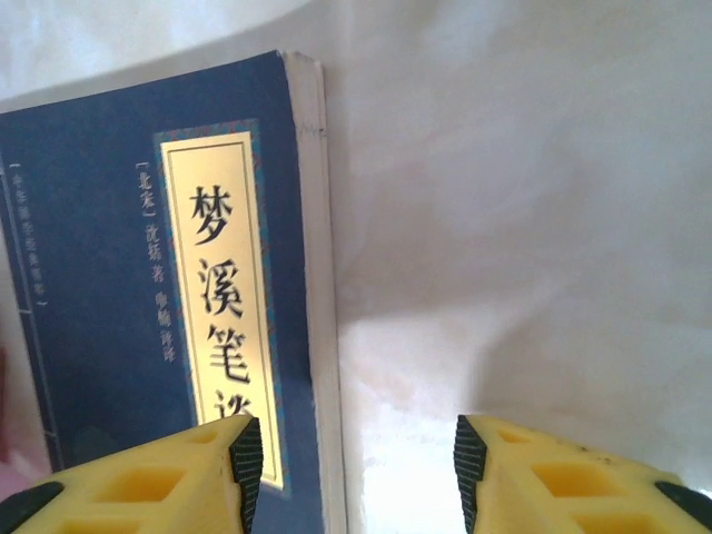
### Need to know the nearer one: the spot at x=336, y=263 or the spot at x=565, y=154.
Comparing how far the spot at x=336, y=263 and the spot at x=565, y=154 are from the camera, the nearer is the spot at x=565, y=154.

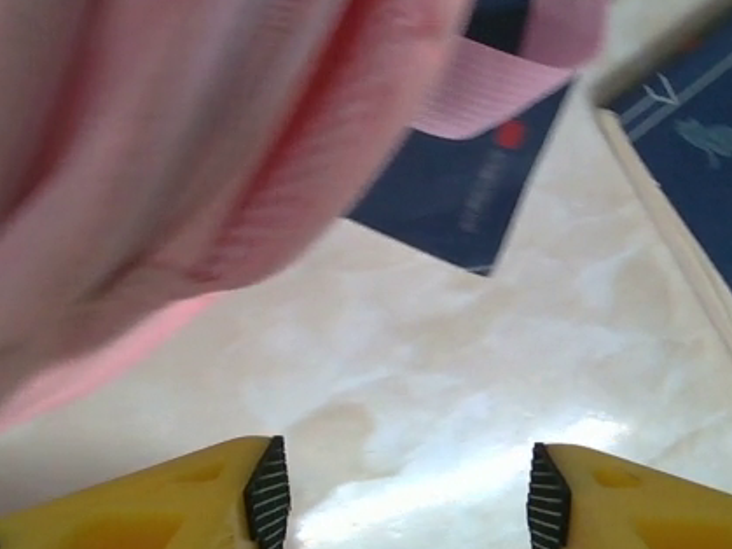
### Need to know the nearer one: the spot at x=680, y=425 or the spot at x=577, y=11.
Comparing how far the spot at x=680, y=425 and the spot at x=577, y=11 are from the camera, the nearer is the spot at x=577, y=11.

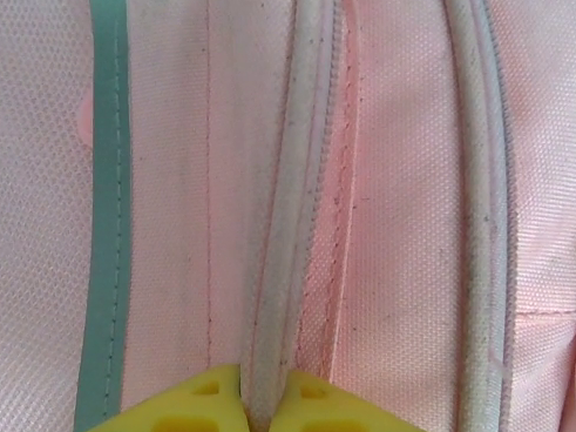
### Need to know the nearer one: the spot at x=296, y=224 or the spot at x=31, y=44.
Comparing how far the spot at x=296, y=224 and the spot at x=31, y=44 are from the camera, the nearer is the spot at x=296, y=224.

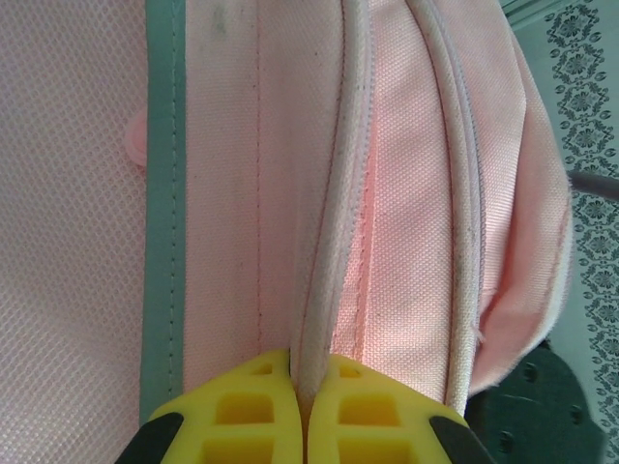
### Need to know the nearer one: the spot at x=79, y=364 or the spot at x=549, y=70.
Comparing how far the spot at x=79, y=364 and the spot at x=549, y=70 are from the camera, the nearer is the spot at x=79, y=364.

